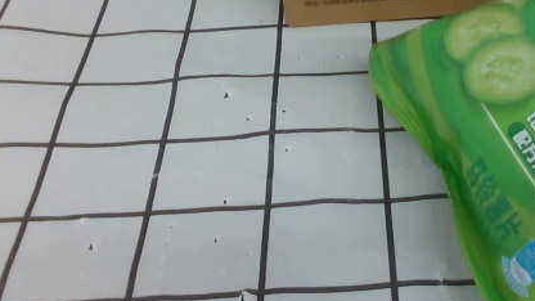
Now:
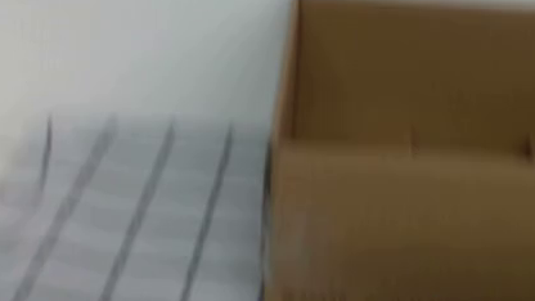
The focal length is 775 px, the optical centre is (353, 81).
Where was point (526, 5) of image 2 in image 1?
out of view
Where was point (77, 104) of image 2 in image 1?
out of view
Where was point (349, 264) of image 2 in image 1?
out of view
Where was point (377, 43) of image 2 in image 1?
out of view
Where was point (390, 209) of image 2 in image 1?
out of view
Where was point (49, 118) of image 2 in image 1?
out of view
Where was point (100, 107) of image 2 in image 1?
out of view
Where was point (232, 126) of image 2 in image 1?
out of view
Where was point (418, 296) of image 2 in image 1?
out of view
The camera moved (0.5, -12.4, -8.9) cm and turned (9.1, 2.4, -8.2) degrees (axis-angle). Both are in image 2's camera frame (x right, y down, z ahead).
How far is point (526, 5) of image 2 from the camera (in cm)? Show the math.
Match in image 1: out of view, so can't triangulate
Estimated depth ≈ 60.6 cm
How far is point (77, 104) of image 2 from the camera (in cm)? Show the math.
Match in image 1: out of view, so can't triangulate
Estimated depth ≈ 66.8 cm
